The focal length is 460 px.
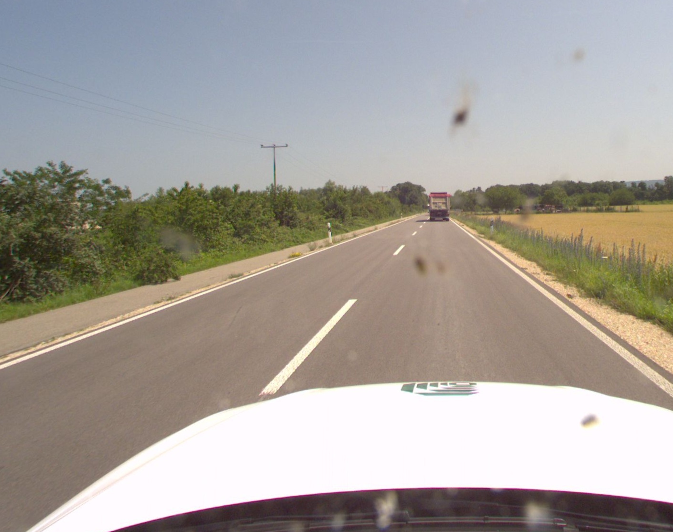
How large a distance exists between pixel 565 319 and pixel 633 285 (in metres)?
2.28

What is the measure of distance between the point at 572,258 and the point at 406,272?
13.2ft

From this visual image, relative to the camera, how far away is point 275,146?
68.3 metres

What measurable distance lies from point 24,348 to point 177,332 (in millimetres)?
2643

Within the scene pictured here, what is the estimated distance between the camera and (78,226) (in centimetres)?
1245

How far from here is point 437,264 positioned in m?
12.6

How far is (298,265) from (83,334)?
24.0 ft

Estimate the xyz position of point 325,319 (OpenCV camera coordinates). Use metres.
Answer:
(-0.10, 0.73, 6.85)

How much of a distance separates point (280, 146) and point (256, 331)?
64.0 metres

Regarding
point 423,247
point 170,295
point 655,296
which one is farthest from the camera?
point 423,247

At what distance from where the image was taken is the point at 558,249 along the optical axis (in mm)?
12277

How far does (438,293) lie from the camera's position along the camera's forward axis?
8344mm

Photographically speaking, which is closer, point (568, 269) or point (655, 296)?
point (655, 296)

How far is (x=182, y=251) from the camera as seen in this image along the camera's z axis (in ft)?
67.0

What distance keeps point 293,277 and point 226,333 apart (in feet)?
17.5

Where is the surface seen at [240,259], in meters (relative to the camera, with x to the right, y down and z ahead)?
(-3.77, -0.33, 20.73)

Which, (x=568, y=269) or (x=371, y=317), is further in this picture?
(x=568, y=269)

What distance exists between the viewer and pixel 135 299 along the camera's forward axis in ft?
39.6

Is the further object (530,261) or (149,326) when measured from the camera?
(530,261)

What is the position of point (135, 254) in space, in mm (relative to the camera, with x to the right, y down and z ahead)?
(-6583, -498, 17617)

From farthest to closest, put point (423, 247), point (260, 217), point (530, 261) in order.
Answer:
1. point (260, 217)
2. point (423, 247)
3. point (530, 261)

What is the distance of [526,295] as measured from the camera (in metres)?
7.75

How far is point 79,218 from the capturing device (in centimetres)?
1247
